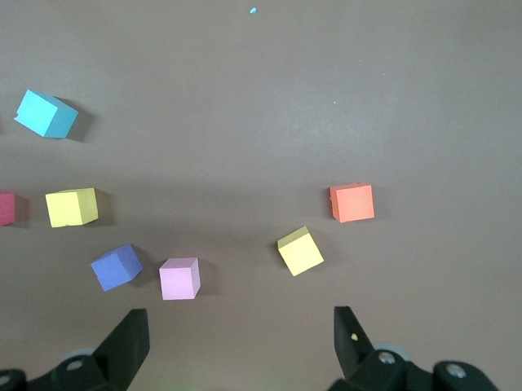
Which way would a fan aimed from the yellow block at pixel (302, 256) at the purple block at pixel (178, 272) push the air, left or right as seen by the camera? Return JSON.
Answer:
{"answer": "left"}
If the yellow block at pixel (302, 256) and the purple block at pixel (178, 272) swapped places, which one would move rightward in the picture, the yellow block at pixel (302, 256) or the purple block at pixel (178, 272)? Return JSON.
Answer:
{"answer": "the purple block"}
